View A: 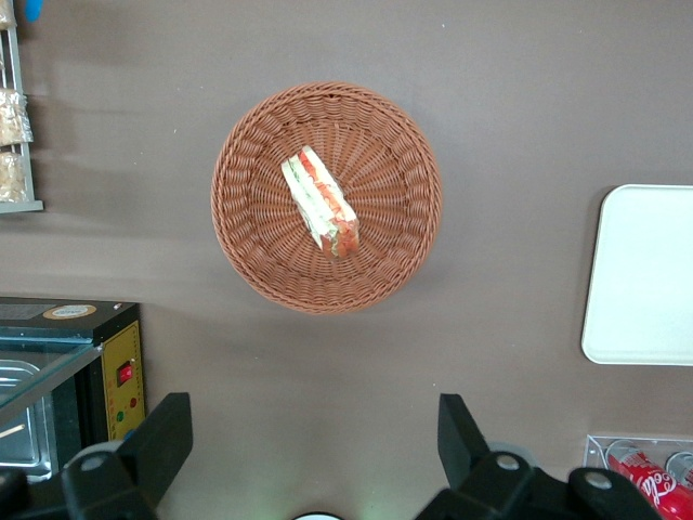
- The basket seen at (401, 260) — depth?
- 56.7 cm
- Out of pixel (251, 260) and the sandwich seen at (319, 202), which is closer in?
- the sandwich seen at (319, 202)
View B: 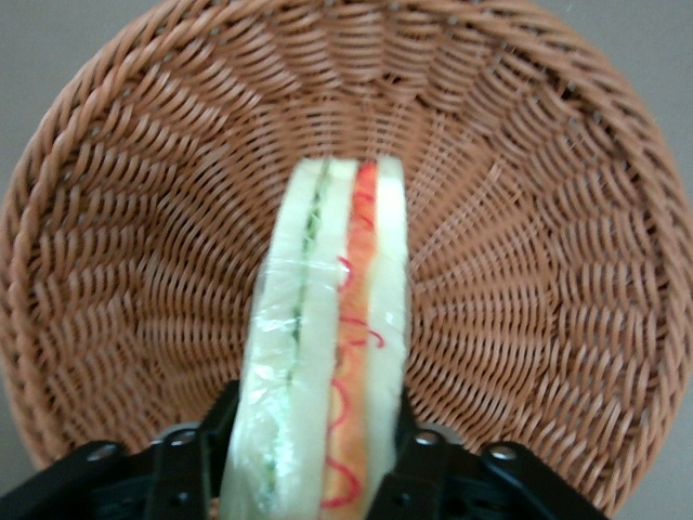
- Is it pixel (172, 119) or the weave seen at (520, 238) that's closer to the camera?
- pixel (172, 119)
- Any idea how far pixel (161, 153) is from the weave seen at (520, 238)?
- 17.8 cm
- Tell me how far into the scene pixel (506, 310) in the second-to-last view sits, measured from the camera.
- 62.0 cm
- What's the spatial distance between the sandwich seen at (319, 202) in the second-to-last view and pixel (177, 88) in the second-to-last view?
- 26.4 cm
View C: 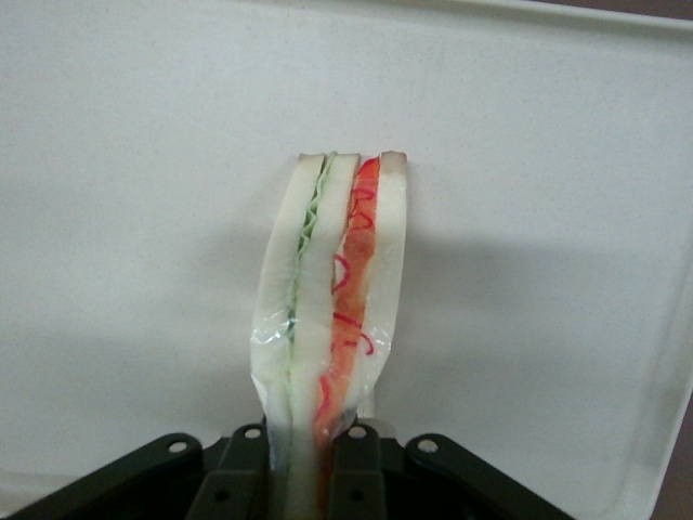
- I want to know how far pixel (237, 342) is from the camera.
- 20.8 cm
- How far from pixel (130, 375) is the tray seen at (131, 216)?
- 8.1 cm
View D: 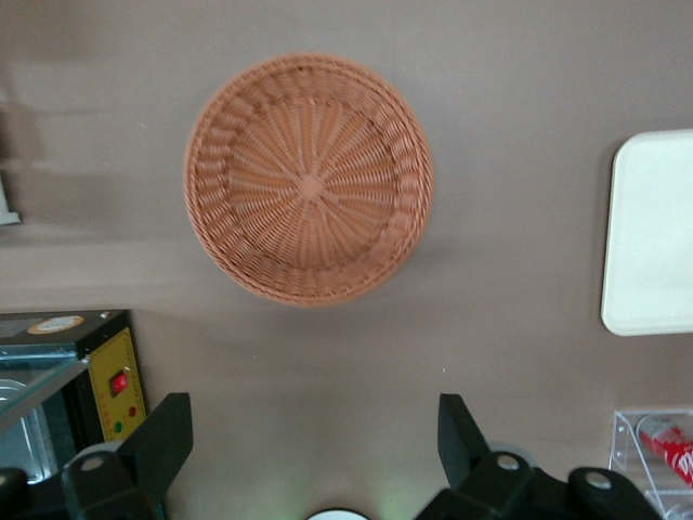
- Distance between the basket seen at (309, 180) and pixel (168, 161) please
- 18.7 cm
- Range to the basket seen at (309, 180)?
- 53.6 cm
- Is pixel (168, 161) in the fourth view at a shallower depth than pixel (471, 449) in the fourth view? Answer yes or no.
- no
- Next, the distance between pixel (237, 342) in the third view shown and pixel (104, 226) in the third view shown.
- 8.2 cm
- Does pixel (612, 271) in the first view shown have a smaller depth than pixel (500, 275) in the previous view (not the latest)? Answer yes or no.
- no
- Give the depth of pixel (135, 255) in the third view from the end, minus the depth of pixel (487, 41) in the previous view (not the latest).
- 3.5 cm
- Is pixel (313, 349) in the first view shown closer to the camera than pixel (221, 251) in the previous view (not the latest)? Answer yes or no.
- no
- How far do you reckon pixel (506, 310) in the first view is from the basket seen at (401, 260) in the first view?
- 18.5 cm
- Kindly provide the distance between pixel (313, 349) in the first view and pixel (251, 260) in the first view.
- 16.8 cm
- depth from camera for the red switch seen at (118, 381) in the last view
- 55.6 cm
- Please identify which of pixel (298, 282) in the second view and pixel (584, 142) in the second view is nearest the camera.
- pixel (298, 282) in the second view
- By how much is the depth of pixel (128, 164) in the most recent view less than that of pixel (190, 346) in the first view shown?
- 8.7 cm
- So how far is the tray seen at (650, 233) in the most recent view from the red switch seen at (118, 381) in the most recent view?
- 72.9 cm
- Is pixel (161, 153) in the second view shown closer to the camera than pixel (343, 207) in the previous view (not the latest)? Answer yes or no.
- no
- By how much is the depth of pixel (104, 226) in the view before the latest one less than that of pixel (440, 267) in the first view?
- 41.4 cm
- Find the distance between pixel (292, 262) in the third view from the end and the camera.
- 15.3 cm
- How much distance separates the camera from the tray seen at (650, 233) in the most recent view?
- 54.6 cm
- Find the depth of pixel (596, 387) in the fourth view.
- 60.6 cm
